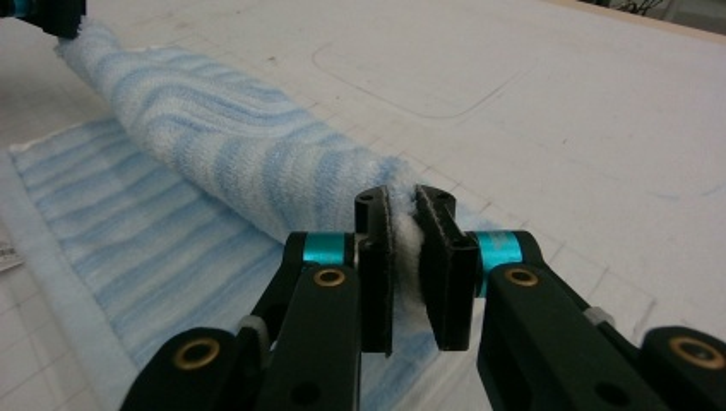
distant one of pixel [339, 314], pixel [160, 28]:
Pixel [160, 28].
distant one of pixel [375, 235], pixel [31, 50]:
Pixel [31, 50].
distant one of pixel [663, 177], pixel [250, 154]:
Pixel [663, 177].
